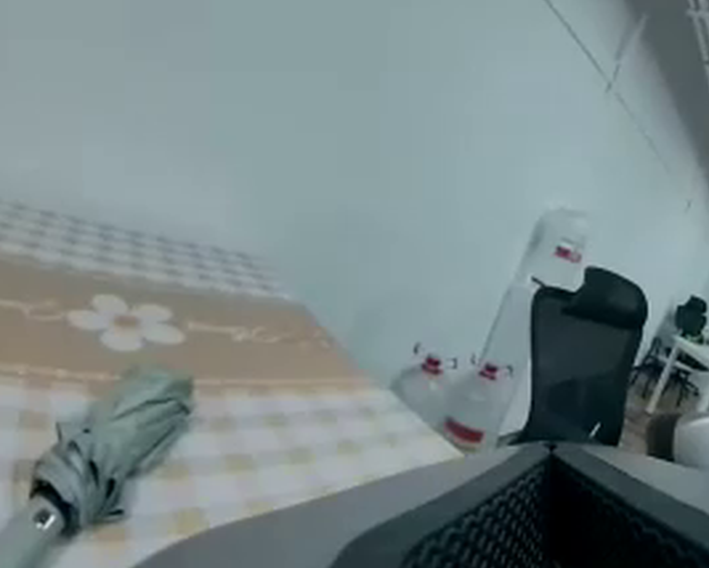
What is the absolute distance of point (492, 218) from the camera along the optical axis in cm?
178.7

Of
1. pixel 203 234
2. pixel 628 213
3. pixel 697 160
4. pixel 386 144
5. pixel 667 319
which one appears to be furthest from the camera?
pixel 667 319

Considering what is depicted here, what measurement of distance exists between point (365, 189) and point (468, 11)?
79.5 centimetres

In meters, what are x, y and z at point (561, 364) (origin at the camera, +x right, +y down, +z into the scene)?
(0.601, 0.265, 1.098)

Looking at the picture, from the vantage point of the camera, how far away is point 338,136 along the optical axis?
1325mm

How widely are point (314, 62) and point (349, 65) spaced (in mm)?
116

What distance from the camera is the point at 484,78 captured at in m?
1.46

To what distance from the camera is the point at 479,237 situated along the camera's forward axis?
5.868 ft

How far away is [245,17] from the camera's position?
41.42 inches

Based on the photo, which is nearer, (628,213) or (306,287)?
(306,287)

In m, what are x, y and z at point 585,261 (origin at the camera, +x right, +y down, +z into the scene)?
(1.493, -0.132, 2.342)

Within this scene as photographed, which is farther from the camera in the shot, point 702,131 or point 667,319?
point 667,319

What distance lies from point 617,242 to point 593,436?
197.9 centimetres

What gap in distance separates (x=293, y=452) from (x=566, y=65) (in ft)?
6.62

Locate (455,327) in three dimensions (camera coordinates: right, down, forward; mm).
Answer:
(469, 218, 1921)

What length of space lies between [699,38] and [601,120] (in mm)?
911

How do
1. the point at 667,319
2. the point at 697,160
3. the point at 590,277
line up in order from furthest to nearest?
the point at 667,319 → the point at 697,160 → the point at 590,277

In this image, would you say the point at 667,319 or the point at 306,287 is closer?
the point at 306,287

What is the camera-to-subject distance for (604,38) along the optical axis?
5.442 ft

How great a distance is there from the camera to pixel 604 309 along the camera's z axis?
108.1 cm

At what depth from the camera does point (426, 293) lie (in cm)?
175.6

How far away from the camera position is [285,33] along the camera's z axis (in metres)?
1.12

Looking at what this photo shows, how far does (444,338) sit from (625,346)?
910mm
